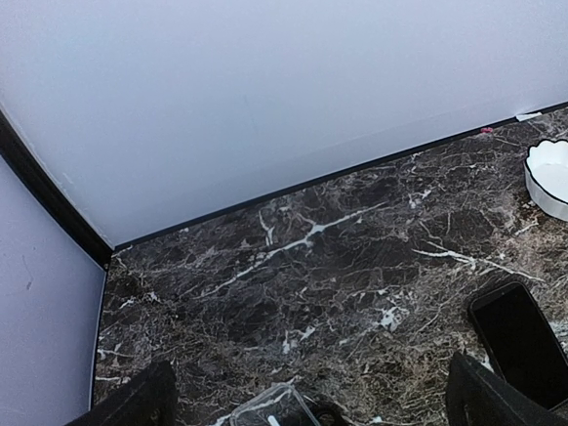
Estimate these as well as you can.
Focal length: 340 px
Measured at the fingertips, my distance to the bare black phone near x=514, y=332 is 29.5 centimeters.
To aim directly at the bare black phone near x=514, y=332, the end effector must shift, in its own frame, down.
